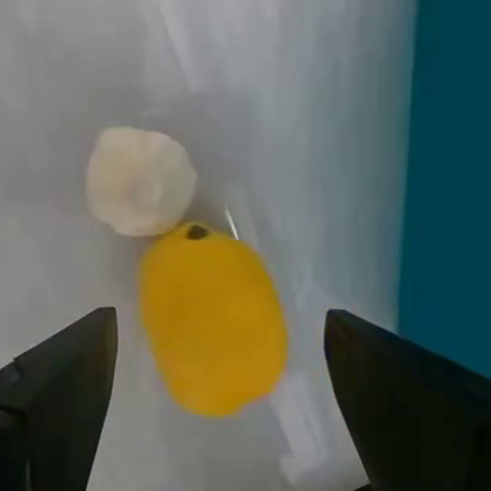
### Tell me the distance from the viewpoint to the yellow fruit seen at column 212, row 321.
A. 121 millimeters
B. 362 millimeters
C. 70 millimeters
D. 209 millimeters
A

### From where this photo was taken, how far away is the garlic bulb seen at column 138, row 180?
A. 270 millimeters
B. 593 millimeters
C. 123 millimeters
C

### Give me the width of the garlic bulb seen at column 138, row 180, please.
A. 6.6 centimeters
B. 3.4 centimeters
B

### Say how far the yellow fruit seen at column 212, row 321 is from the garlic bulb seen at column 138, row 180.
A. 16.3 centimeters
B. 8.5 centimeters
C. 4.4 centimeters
C

